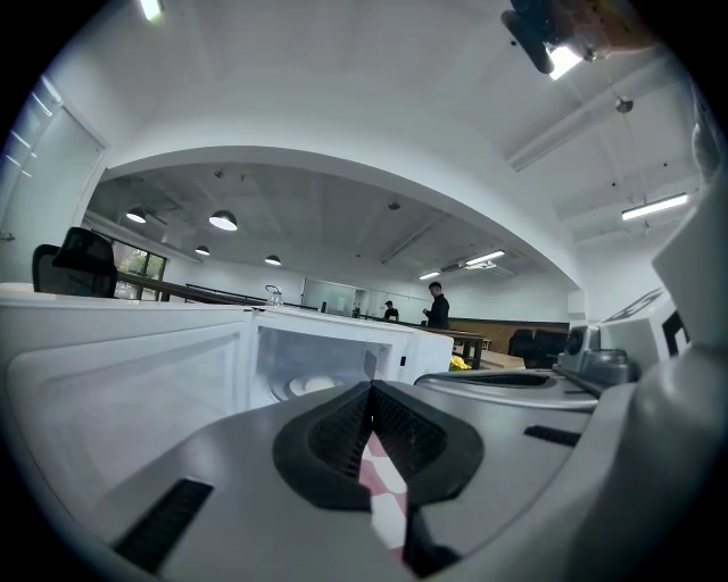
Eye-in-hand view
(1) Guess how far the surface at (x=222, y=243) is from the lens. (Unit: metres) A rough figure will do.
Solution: Approximately 4.29 m
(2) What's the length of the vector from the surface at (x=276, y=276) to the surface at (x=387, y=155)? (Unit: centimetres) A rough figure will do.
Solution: Approximately 467 cm
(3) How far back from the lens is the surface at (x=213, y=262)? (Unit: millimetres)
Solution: Approximately 4273 mm
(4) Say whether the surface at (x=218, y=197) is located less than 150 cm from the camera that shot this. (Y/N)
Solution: N
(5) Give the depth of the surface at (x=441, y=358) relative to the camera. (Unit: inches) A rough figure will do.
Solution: Approximately 14 in
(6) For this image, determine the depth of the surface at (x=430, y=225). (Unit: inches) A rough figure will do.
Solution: Approximately 129 in
